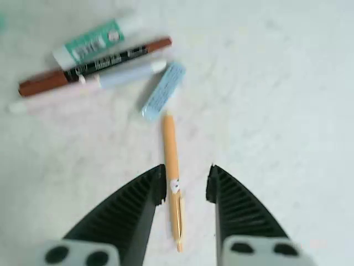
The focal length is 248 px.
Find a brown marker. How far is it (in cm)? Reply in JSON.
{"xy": [94, 66], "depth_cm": 22.0}
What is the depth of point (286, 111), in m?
0.258
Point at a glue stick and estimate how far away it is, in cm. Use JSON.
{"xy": [91, 41], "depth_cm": 21.4}
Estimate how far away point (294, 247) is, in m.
0.076
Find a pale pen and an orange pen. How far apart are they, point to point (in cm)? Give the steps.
Pale pen: pixel (89, 83), depth ≈ 22.7 cm
Orange pen: pixel (170, 150), depth ≈ 24.1 cm
Gap across the image ≈ 9.6 cm
Depth gap = 24.1 - 22.7 = 1.4 cm
Total distance = sqrt(gap across the image^2 + depth gap^2) = sqrt(9.6^2 + 1.4^2) = 9.7 cm
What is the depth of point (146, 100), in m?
0.239
